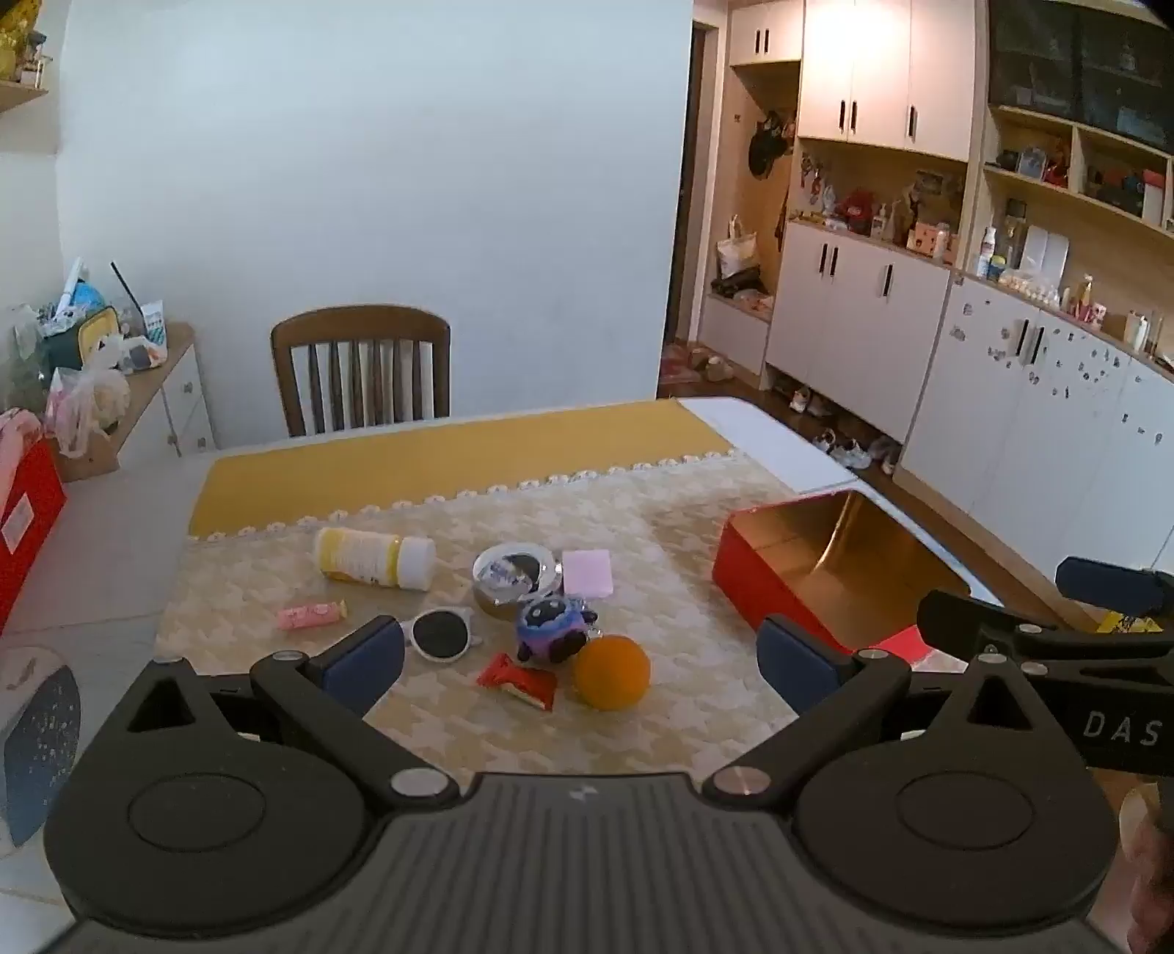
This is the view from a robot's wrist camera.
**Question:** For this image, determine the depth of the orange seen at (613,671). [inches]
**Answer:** 13.8 in

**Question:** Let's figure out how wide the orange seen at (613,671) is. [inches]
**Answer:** 2.1 in

